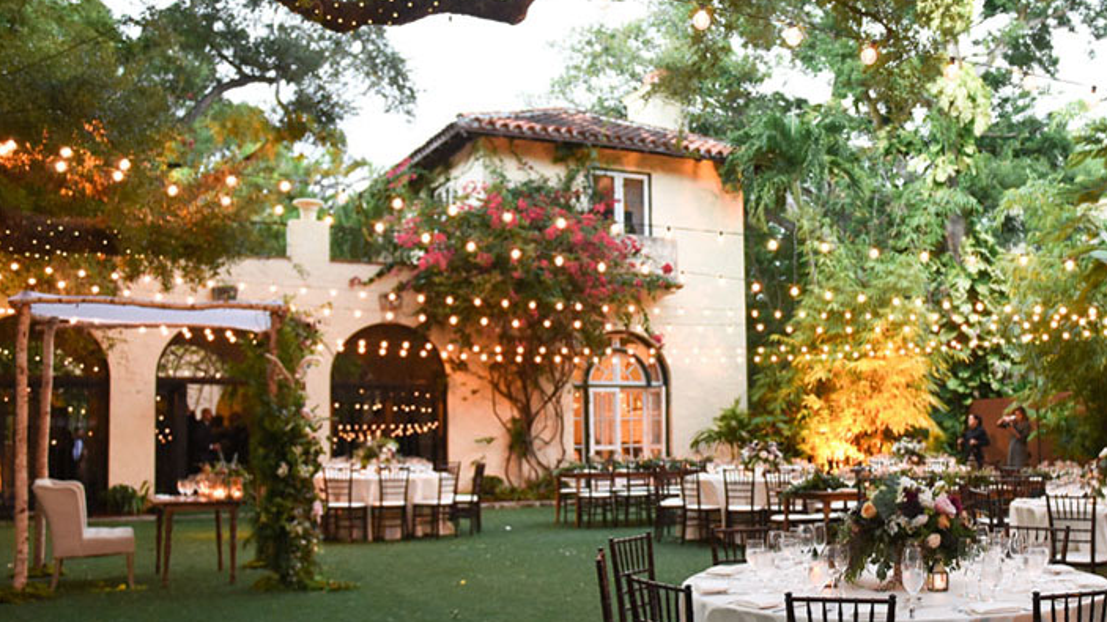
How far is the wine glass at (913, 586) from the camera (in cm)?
439.5
